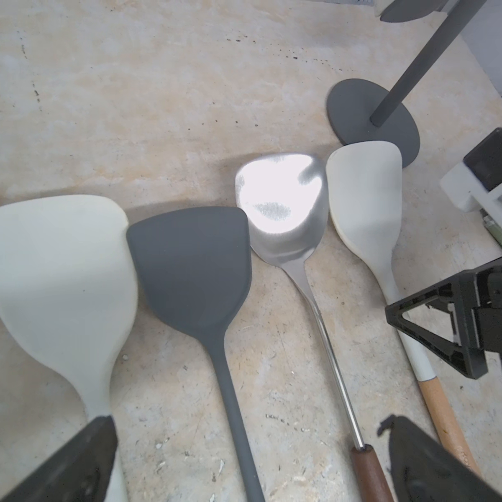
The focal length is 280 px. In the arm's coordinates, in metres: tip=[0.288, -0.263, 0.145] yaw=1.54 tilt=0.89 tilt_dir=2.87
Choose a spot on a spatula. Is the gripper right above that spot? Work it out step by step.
Spatula: pixel (49, 249)
Going straight down, the gripper lands at: (193, 405)
Error right in the image ≈ -0.103 m
Error up in the image ≈ 0.088 m
Image right, in the arm's axes = (cos(yaw), sin(yaw)) = (cos(1.54), sin(1.54)) = (0.031, 1.000)
Image up, in the arm's axes = (-sin(yaw), cos(yaw)) = (-1.000, 0.031)
Move = error right · image right + error up · image up = -0.103 · (0.031, 1.000) + 0.088 · (-1.000, 0.031) = (-0.091, -0.100) m
New position = tip + move = (0.288, -0.263) + (-0.091, -0.100) = (0.197, -0.363) m
Length of the move = √((-0.091)² + (-0.100)²) = 0.135 m
Lined up (within 0.02 m)? 0.135 ≥ 0.02, so no
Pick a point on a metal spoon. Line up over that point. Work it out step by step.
Metal spoon: pixel (281, 183)
Going straight down, the gripper lands at: (193, 405)
Error right in the image ≈ 0.062 m
Error up in the image ≈ 0.168 m
Image right, in the arm's axes = (cos(yaw), sin(yaw)) = (cos(1.54), sin(1.54)) = (0.031, 1.000)
Image up, in the arm's axes = (-sin(yaw), cos(yaw)) = (-1.000, 0.031)
Move = error right · image right + error up · image up = 0.062 · (0.031, 1.000) + 0.168 · (-1.000, 0.031) = (-0.166, 0.067) m
New position = tip + move = (0.288, -0.263) + (-0.166, 0.067) = (0.122, -0.196) m
Length of the move = √((-0.166)² + 0.067²) = 0.179 m
Lined up already (within 0.02 m)? 0.179 ≥ 0.02, so no
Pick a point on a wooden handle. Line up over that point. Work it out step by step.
Wooden handle: pixel (451, 436)
Going straight down, the gripper lands at: (193, 405)
Error right in the image ≈ 0.225 m
Error up in the image ≈ -0.026 m
Image right, in the arm's axes = (cos(yaw), sin(yaw)) = (cos(1.54), sin(1.54)) = (0.031, 1.000)
Image up, in the arm's axes = (-sin(yaw), cos(yaw)) = (-1.000, 0.031)
Move = error right · image right + error up · image up = 0.225 · (0.031, 1.000) + (-0.026) · (-1.000, 0.031) = (0.033, 0.224) m
New position = tip + move = (0.288, -0.263) + (0.033, 0.224) = (0.321, -0.039) m
Length of the move = √(0.033² + 0.224²) = 0.226 m
Lined up already (within 0.02 m)? 0.226 ≥ 0.02, so no
